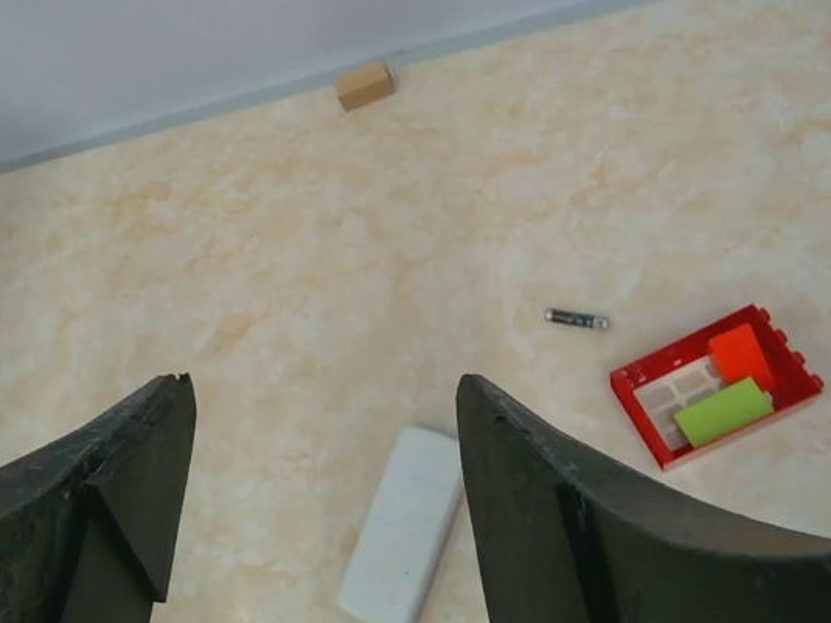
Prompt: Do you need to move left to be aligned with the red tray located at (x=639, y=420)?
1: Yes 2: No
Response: 2

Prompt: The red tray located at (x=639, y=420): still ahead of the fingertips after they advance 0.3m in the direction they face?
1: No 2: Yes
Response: 1

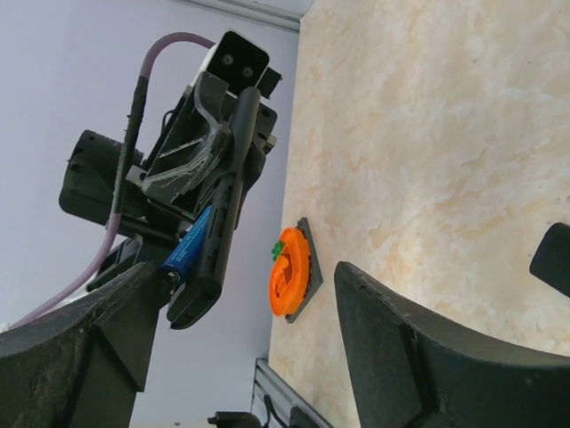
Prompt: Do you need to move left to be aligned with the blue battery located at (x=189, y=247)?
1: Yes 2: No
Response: 1

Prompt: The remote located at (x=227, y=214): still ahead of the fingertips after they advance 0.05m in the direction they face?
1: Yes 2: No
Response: 2

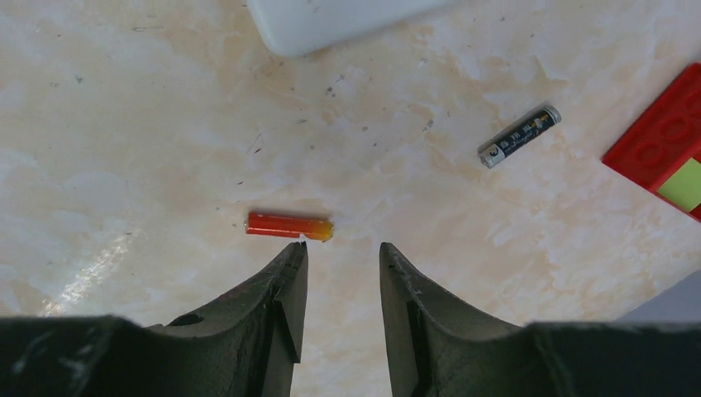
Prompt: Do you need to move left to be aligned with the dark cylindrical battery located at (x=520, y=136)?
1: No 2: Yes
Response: 1

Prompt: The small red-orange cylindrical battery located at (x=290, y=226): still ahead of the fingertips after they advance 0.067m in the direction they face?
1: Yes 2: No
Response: 2

